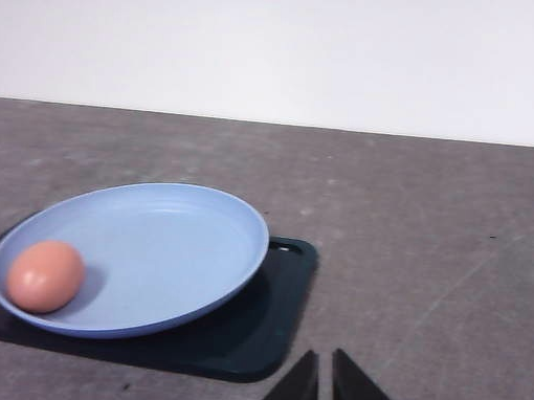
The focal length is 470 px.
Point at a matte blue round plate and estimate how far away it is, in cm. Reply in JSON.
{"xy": [169, 250], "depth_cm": 39.7}
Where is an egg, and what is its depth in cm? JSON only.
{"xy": [45, 276], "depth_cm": 31.1}
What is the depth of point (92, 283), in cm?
35.9
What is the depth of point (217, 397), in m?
0.28
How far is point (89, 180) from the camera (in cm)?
52.7
